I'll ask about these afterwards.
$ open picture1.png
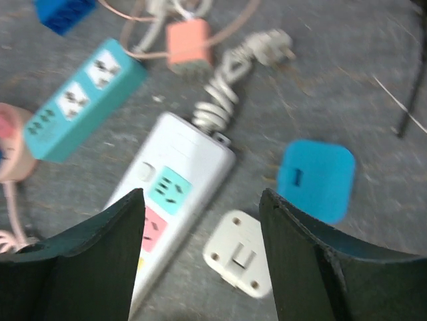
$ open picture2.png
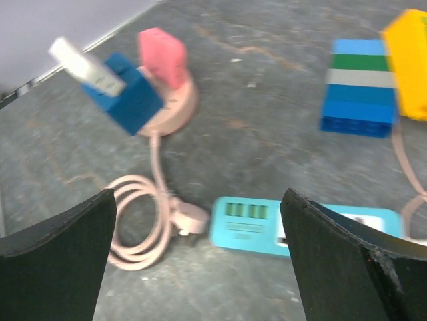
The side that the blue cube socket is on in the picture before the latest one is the left.
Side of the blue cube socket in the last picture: left.
